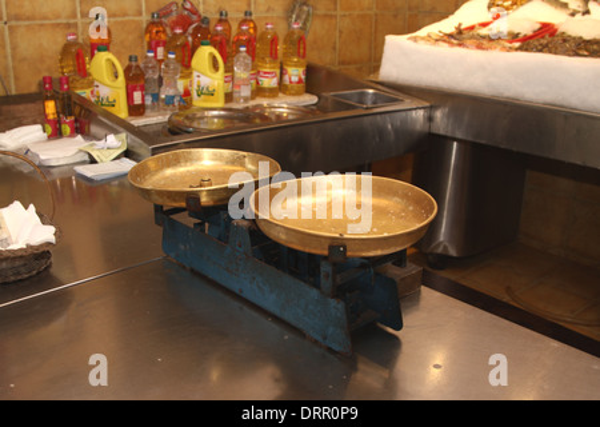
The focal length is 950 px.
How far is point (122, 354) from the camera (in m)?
1.497
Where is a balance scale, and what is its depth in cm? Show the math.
Location: (287, 247)
Opposite edges: (130, 180), (418, 282)
Size in the image = sqrt((418 - 130)**2 + (282 - 180)**2) = 306 px
Actual size ~ 50.0 cm
Depth = focal length * actual size / size in the image = 950 * 50.0 / 306 = 155.2 cm
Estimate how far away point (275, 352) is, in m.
1.504
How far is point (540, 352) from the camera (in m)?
1.516
